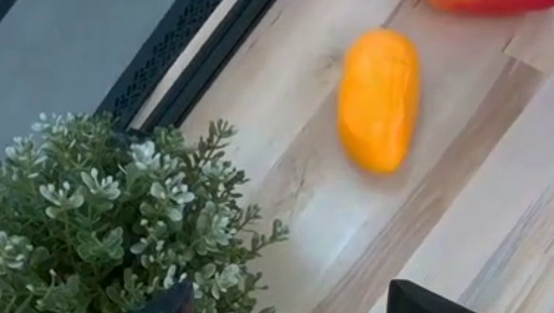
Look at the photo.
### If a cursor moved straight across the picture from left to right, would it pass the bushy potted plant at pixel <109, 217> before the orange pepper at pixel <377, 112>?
yes

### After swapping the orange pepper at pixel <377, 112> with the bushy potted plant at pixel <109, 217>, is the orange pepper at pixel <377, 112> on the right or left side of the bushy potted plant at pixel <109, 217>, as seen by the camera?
left

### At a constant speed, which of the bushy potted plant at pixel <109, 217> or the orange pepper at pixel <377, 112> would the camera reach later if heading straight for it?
the orange pepper

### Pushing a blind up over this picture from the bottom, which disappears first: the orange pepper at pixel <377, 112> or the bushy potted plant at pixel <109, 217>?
the bushy potted plant

